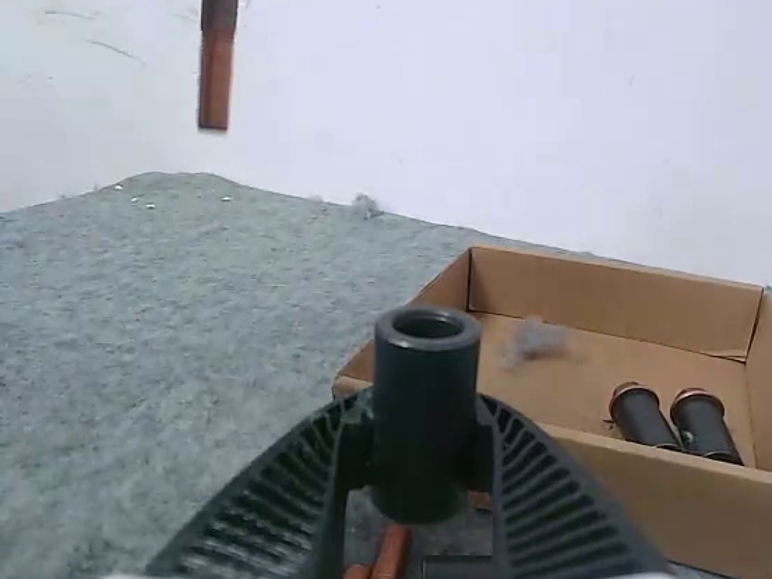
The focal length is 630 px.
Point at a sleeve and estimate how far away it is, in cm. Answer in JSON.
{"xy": [422, 403], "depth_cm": 10.6}
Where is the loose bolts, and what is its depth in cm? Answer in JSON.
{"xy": [392, 554], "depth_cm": 20.3}
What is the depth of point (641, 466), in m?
0.195
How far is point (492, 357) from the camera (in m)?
0.323
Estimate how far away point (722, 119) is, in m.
0.401
